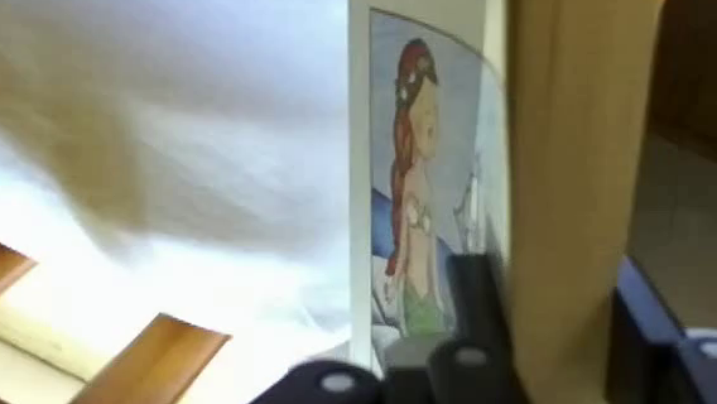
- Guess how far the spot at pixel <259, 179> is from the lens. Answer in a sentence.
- The depth of the spot at pixel <259, 179> is 34.2 centimetres.
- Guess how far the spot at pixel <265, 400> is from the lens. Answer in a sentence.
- The depth of the spot at pixel <265, 400> is 11.7 centimetres.
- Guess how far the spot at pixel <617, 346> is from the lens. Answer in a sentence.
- The depth of the spot at pixel <617, 346> is 15.1 centimetres.
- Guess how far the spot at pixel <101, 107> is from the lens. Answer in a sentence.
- The depth of the spot at pixel <101, 107> is 34.4 centimetres.
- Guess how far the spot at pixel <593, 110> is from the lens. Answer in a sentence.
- The depth of the spot at pixel <593, 110> is 13.4 centimetres.
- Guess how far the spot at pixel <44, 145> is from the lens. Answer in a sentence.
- The depth of the spot at pixel <44, 145> is 36.5 centimetres.
